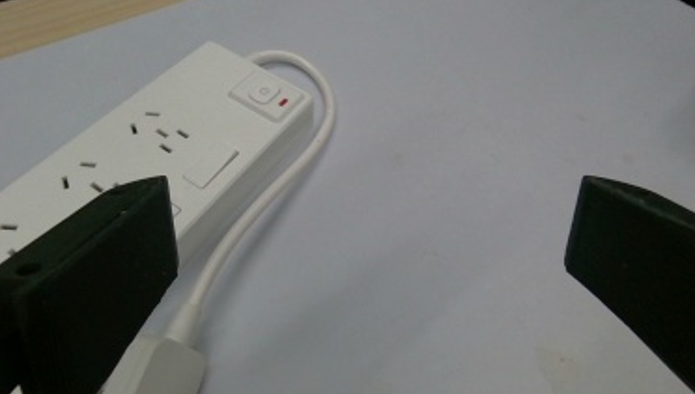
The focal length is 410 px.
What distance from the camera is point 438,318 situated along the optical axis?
210mm

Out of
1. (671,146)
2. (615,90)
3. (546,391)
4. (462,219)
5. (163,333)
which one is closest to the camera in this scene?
(163,333)

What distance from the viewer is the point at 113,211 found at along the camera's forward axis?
74 mm

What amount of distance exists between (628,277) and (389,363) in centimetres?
13.9

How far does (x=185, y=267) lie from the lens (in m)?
0.207

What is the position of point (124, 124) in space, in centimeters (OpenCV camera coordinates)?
(-12.4, -4.0, 22.1)

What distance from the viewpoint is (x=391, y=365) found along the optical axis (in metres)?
0.196

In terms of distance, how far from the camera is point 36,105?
25.2 centimetres

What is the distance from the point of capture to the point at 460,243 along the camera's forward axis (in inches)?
9.21

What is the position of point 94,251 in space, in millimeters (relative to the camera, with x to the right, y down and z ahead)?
(-41, 9, 66)

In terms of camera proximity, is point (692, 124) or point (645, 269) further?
point (692, 124)

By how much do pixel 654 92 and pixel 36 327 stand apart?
0.419 meters

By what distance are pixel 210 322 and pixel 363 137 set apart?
0.144 meters

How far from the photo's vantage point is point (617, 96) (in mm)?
323

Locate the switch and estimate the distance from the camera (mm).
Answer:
(266, 94), 241 mm

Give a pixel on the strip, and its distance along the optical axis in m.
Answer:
(163,150), 0.215 m

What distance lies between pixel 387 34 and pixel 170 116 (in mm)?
186

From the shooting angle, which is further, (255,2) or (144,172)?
(255,2)

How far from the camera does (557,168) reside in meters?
0.273
